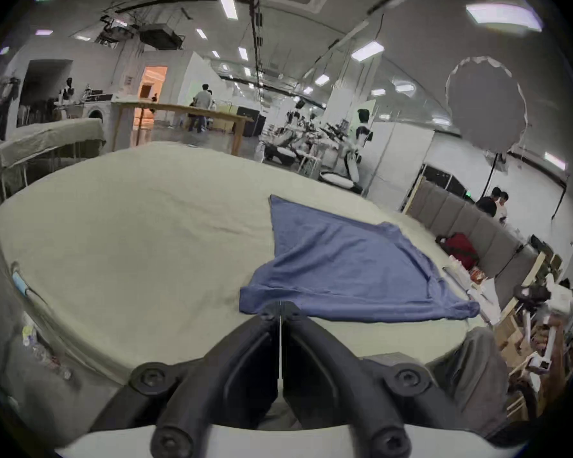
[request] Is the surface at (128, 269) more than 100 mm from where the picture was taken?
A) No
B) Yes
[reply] B
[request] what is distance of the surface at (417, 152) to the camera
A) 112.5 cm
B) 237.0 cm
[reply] B
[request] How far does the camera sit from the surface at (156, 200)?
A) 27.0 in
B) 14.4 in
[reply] B
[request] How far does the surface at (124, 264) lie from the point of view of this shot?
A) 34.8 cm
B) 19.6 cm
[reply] B
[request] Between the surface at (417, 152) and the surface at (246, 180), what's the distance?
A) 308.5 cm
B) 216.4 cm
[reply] A
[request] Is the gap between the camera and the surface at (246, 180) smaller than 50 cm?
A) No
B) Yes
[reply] A
